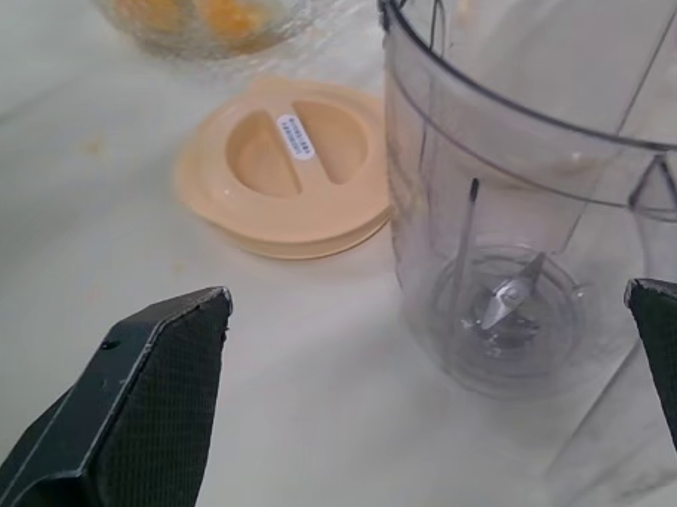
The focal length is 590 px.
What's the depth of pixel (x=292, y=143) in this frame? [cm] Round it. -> Judging by eye, pixel (x=292, y=143) is 34 cm from the camera.
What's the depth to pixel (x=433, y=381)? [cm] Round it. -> The distance between the lens and pixel (x=433, y=381) is 27 cm.
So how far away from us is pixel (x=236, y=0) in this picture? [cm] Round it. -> From the lens, pixel (x=236, y=0) is about 40 cm away.
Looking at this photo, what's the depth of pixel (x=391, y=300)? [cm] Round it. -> In camera coordinates, pixel (x=391, y=300) has a depth of 30 cm.
